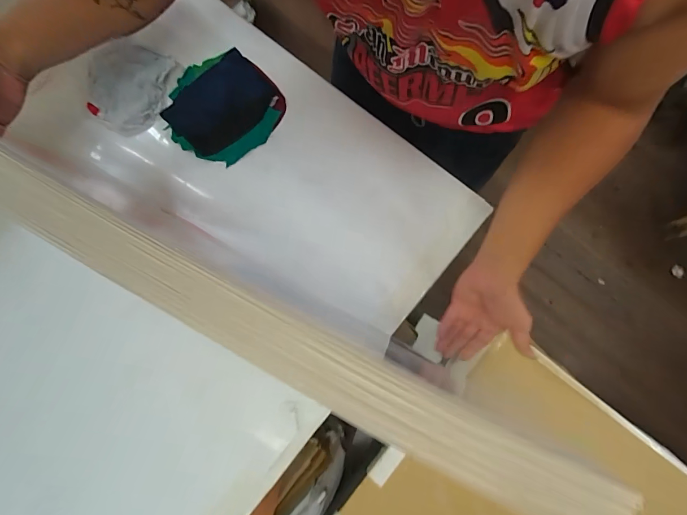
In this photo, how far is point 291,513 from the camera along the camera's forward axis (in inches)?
21.50

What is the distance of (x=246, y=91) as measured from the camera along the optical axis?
575 mm

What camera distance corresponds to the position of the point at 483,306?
465 millimetres

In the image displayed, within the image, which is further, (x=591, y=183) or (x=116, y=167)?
(x=116, y=167)

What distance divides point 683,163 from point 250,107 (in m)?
1.633

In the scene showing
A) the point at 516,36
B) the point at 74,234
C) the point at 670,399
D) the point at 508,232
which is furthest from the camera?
the point at 670,399

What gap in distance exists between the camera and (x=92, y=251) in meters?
0.268

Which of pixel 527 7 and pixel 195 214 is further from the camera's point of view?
pixel 195 214

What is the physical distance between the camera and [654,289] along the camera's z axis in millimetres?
1282

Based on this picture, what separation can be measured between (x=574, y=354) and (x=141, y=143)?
1.543 m

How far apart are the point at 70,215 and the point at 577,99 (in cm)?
45.2

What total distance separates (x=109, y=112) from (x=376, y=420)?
0.620 m

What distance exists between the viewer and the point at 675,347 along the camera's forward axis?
1.172m

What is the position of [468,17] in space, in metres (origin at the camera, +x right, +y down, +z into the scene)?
(0.086, -0.166, 0.245)

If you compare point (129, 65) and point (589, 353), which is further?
point (589, 353)

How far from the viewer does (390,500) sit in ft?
1.693

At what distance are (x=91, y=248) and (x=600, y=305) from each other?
64.21 inches

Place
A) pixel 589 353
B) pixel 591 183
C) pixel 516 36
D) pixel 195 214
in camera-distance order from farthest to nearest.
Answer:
pixel 589 353 → pixel 195 214 → pixel 591 183 → pixel 516 36

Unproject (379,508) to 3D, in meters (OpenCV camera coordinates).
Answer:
(0.052, 0.363, 0.515)

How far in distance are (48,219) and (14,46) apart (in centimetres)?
30.0

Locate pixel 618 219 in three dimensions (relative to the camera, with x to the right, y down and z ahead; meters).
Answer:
(1.104, -0.151, 1.427)

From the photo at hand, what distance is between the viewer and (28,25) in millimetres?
421

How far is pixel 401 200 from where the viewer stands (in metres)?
0.548
